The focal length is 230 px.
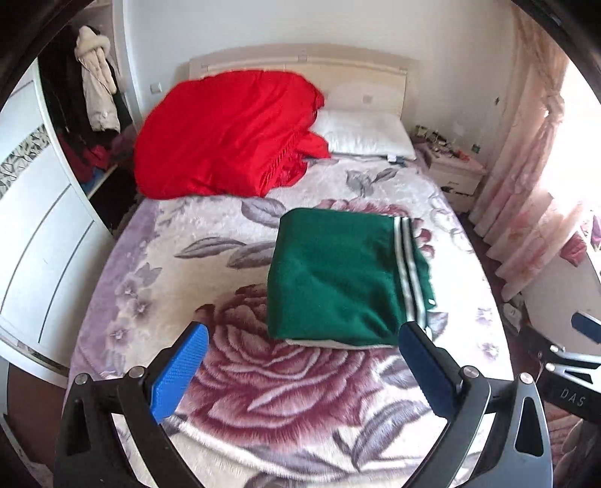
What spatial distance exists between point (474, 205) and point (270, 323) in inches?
60.43

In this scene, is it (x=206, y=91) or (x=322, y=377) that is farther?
(x=206, y=91)

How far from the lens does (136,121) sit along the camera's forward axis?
1181 mm

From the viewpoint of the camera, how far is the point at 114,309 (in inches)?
19.79

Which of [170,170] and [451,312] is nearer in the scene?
[451,312]

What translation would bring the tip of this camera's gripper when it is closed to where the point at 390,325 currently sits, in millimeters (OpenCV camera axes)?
(142, 77, 208)

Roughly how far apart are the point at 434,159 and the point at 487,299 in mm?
811

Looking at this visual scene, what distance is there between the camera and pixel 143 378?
0.069 metres

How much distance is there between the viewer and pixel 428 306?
13.50 inches

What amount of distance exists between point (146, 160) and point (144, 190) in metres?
0.133

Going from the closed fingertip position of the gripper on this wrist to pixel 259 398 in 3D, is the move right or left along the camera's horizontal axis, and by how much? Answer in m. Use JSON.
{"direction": "left", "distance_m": 0.079}

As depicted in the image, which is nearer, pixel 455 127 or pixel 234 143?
pixel 234 143

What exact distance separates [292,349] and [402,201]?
0.628m

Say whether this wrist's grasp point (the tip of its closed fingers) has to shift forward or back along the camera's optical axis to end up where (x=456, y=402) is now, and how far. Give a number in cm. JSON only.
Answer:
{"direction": "back", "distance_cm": 7.0}

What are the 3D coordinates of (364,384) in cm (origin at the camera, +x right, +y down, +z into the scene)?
(12.8, 26.1, 40.2)

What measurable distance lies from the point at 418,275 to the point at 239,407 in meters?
0.414

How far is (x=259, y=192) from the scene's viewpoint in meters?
0.766

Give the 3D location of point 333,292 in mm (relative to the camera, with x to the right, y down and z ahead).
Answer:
(52, 60, 367)

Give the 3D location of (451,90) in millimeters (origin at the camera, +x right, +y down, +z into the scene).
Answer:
(948, -1038, 947)

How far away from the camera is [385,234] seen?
0.423m

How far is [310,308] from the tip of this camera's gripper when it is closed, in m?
0.222

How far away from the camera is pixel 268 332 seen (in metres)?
0.337

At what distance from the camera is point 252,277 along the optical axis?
0.572 metres

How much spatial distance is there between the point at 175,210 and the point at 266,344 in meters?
0.593

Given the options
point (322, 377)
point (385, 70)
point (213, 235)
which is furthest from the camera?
point (385, 70)

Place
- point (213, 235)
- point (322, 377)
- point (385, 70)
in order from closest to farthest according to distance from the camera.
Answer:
point (322, 377), point (213, 235), point (385, 70)

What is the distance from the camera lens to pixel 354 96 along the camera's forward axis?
106.2 cm
